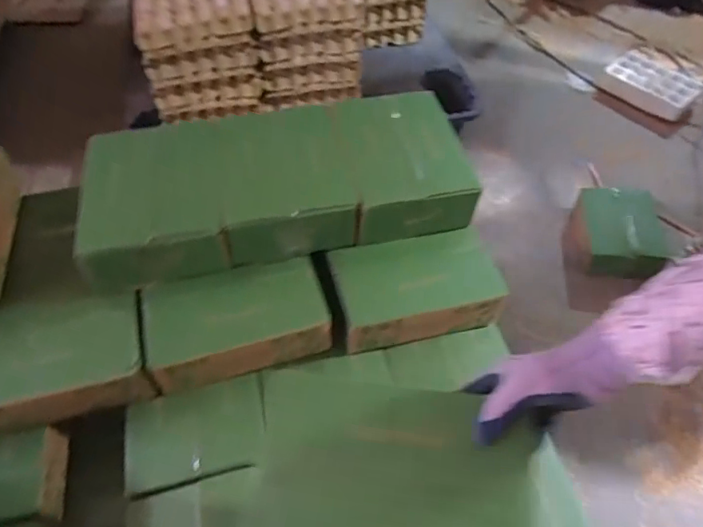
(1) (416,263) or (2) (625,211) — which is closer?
(1) (416,263)

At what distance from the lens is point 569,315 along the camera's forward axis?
4.511 ft

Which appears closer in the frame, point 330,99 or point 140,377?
point 140,377

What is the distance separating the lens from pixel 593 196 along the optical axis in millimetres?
1503

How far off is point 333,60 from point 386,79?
216 mm

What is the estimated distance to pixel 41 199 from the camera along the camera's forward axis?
94.6cm

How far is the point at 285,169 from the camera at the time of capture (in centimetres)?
81.3

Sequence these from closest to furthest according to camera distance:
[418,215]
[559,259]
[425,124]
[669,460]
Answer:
[418,215] → [425,124] → [669,460] → [559,259]

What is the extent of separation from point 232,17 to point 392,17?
72.1cm

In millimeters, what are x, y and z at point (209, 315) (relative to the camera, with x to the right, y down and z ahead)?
(-207, 75, 752)

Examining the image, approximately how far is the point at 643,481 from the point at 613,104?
140.0cm

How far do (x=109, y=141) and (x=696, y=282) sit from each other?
788 millimetres

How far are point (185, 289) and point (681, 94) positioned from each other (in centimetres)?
185.2

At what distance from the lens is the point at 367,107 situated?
0.887 m

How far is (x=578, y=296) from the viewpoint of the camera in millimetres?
1377

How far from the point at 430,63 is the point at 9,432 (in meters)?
1.685

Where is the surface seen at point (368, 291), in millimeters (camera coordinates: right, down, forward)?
(26, 42, 779)

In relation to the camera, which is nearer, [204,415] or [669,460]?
[204,415]

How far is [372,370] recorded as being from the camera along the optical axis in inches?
31.85

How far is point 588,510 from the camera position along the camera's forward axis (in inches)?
42.32

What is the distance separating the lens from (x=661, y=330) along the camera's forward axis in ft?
1.361

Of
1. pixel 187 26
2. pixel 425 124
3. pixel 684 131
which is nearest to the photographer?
pixel 425 124

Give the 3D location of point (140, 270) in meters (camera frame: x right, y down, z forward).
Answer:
(-0.303, 0.010, 0.738)
